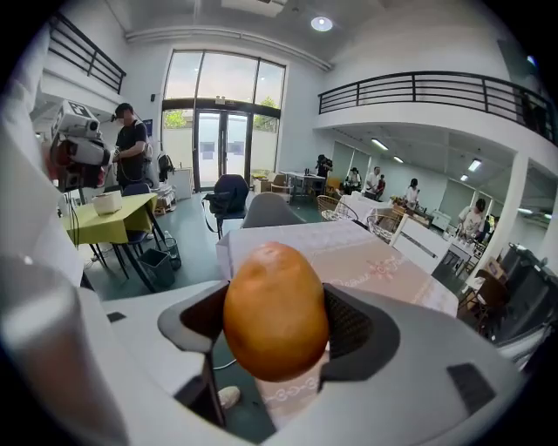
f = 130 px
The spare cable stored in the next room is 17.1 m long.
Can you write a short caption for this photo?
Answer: A gripper holds up a rounded item in a bright, high-ceilinged room where several people are busy in the background.
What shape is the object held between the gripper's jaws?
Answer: It is a rounded oval, a bit like an egg.
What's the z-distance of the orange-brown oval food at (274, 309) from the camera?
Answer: 7 cm
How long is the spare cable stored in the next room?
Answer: The spare cable is 17.1 m long.
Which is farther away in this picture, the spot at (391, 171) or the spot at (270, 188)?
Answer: the spot at (391, 171)
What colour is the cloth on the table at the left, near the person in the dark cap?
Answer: The cloth on that table is yellow-green.
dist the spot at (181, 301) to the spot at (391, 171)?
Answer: 710 cm
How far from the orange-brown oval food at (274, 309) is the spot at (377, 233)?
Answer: 156 cm
